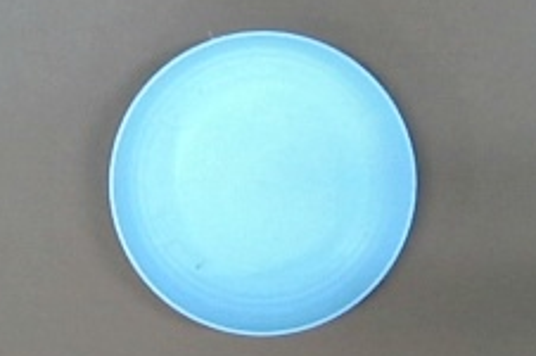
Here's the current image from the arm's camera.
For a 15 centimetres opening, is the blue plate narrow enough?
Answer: Nope.
